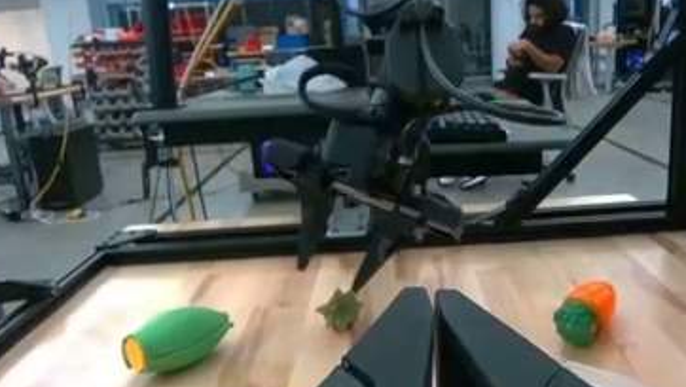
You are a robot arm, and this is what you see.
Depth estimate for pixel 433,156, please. 103.8 centimeters.
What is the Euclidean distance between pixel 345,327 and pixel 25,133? 376.8 centimeters.
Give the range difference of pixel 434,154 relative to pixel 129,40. -347.9 centimeters.
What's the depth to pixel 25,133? 377.3 centimeters.
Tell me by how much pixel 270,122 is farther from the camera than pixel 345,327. 54.1 centimeters.
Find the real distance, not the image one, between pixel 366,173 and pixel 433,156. 55.6 centimeters.
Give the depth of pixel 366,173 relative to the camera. 50.0 centimeters.
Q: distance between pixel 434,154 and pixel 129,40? 400.0 centimeters.
